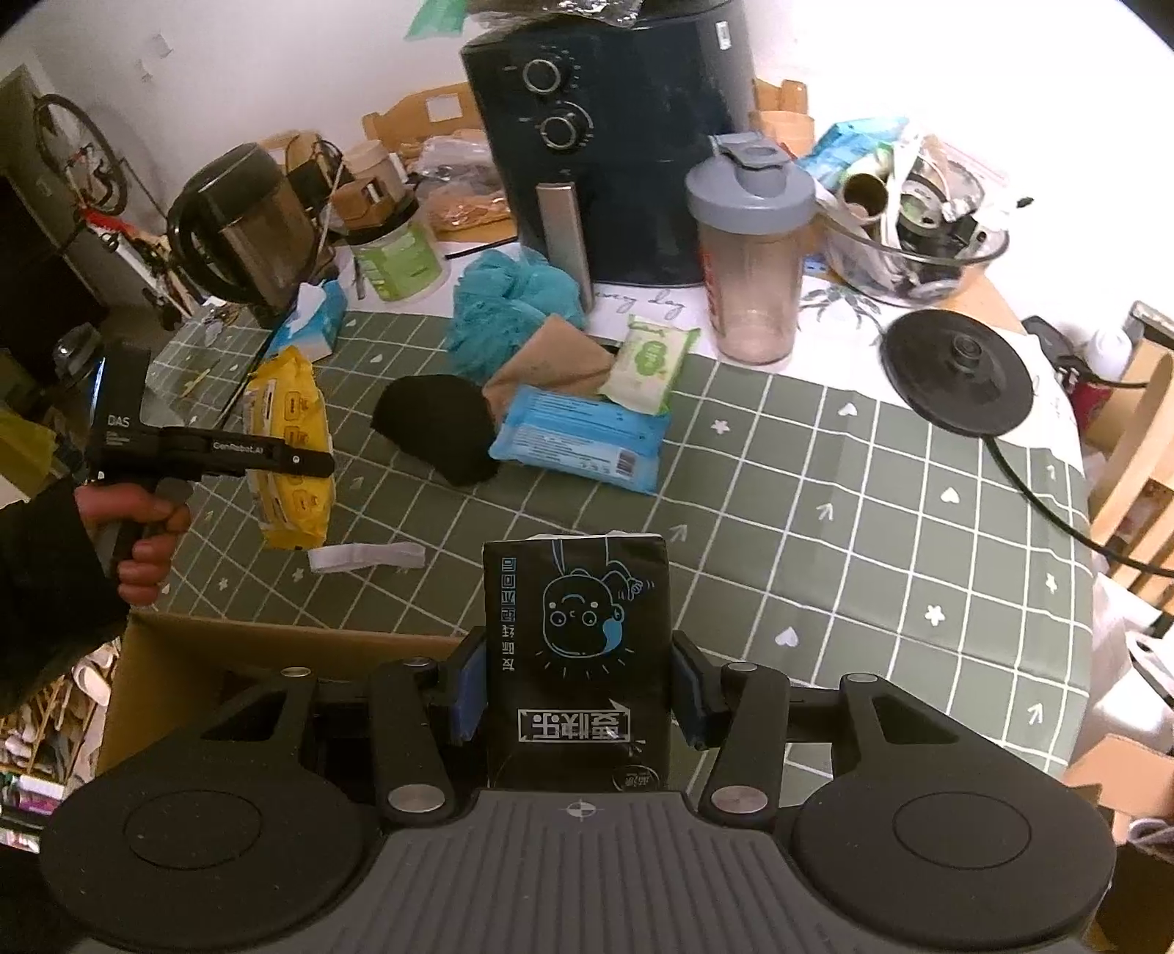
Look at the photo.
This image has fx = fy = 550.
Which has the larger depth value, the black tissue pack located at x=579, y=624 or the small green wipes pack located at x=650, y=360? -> The small green wipes pack.
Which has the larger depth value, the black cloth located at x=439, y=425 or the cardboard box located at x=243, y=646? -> The black cloth.
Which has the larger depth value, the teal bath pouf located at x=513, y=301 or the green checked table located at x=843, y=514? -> The teal bath pouf.
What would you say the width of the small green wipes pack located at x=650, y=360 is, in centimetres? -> Approx. 5.1 cm.
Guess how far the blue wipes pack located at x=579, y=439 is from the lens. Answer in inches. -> Approx. 15.8 in.
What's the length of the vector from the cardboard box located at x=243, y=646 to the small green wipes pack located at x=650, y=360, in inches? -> Approx. 13.8 in.
